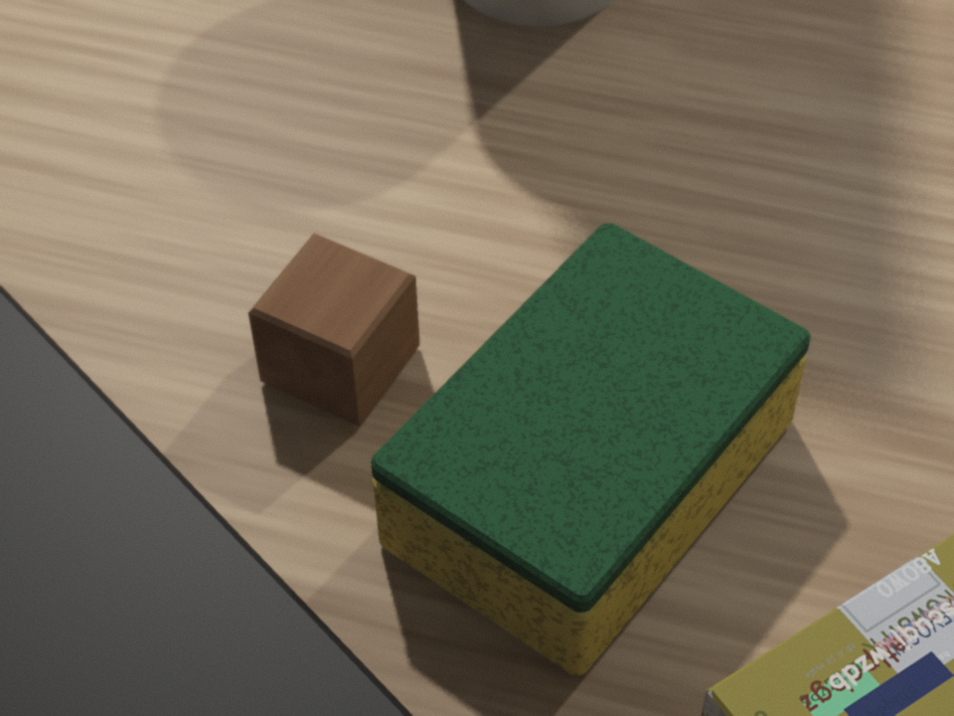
**Question:** So how far away from us is the sponge at (588, 444) in this picture? Answer in cm. Tell me briefly.
**Answer:** Depth: 36.9 centimeters.

**Question:** So how far away from us is the cube at (336, 328) in this picture? Answer in cm. Tell me briefly.
**Answer:** Depth: 39.6 centimeters.

**Question:** So how far away from us is pixel (468, 313) in this picture? Answer in cm. Tell me briefly.
**Answer:** Depth: 43.4 centimeters.

**Question:** So how far away from us is pixel (666, 573) in this picture? Answer in cm. Tell me briefly.
**Answer:** Depth: 38.4 centimeters.

**Question:** So how far away from us is pixel (494, 561) in this picture? Answer in cm. Tell me briefly.
**Answer:** Depth: 36.0 centimeters.

**Question:** So how far away from us is pixel (289, 323) in this picture? Answer in cm. Tell me briefly.
**Answer:** Depth: 39.7 centimeters.

**Question:** How far away does pixel (535, 456) sit from the point where this was shot? Answer in cm. Tell me briefly.
**Answer:** Depth: 36.7 centimeters.

